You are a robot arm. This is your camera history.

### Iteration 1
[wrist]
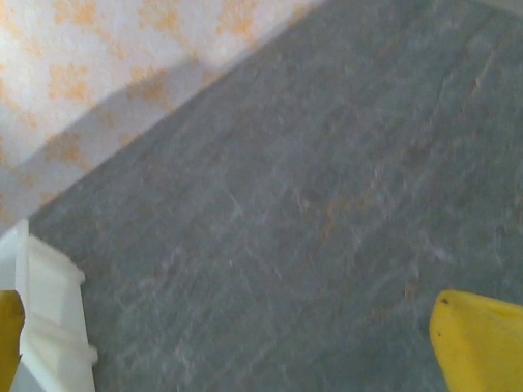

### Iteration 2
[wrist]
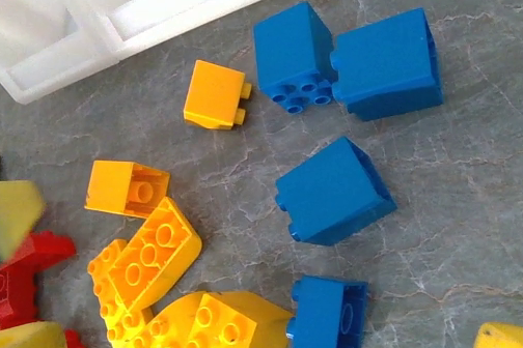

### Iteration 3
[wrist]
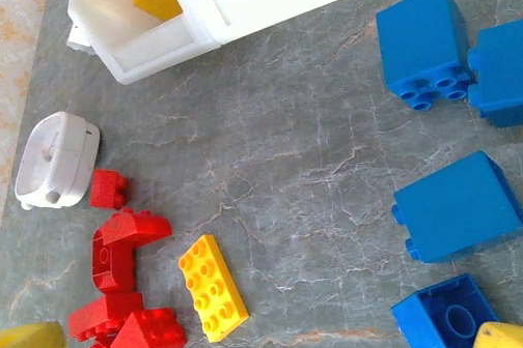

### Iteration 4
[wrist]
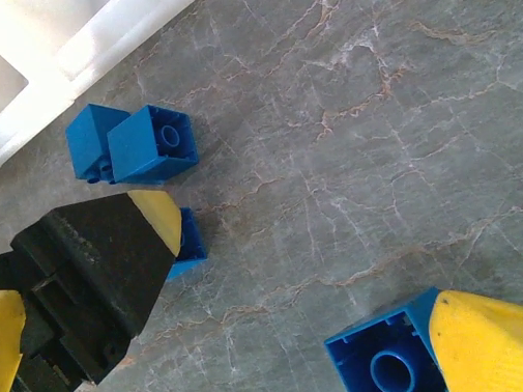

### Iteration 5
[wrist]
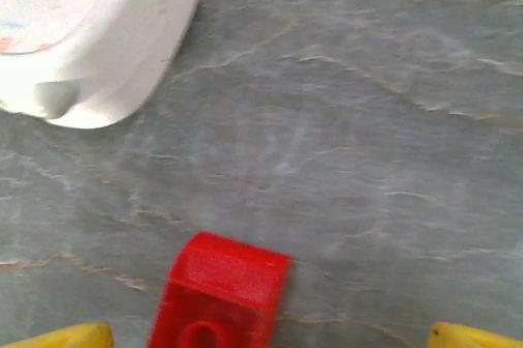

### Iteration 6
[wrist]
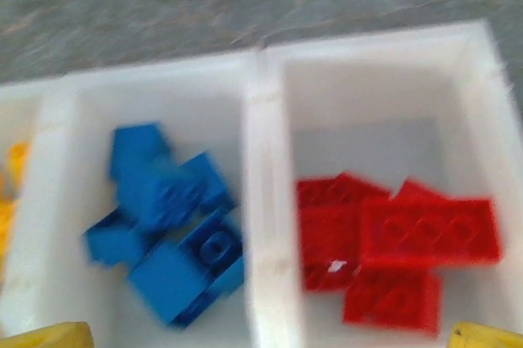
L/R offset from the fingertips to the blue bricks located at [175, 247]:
5.4 cm left.
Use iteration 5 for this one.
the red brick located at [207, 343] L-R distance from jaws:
1.9 cm left.
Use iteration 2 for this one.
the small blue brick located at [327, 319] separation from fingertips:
7.4 cm.
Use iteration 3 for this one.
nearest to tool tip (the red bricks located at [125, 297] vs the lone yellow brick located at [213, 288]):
The lone yellow brick.
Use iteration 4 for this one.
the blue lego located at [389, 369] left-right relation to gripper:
Right.
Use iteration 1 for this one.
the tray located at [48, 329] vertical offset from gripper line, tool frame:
17.3 cm down.
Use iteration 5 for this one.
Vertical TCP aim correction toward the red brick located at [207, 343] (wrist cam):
Down.
